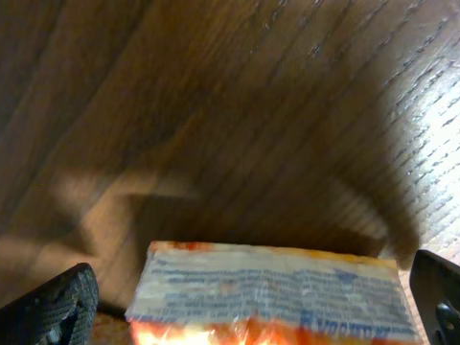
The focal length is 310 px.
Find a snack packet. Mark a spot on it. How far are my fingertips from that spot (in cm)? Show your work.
Where the fingertips would meet: pixel (246, 285), depth ≈ 9.5 cm
Snack packet: pixel (225, 293), depth ≈ 8.1 cm
Ahead = object depth - fingertip depth = 8.1 - 9.5 = -1.4 cm
Right of the fingertips ≈ -0.5 cm
Down from the fingertips ≈ -0.3 cm
Total distance = √(ahead² + right² + down²) = √((-1.4)² + (-0.5)² + (-0.3)²) = 1.5 cm
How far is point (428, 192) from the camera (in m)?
0.086
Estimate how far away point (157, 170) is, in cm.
8.8
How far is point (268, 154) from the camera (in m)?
0.084
